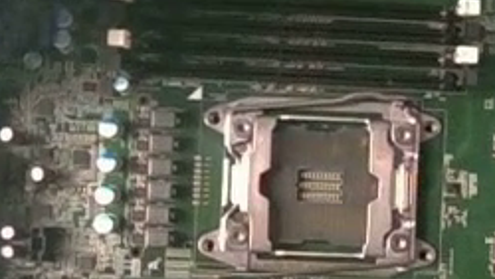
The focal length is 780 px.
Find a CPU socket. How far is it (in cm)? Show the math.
Pixel: (319, 169)
Edges: (224, 185), (416, 185)
Size in the image = 416 - 224 = 192 px
True size ~ 8.4 cm
Distance = focal length * true size / size in the image = 780 * 8.4 / 192 = 34.1 cm
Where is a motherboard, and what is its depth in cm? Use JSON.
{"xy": [272, 192], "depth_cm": 34.2}
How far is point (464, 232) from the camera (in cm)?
34.5
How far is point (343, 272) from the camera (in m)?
0.342
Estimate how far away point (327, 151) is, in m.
0.343
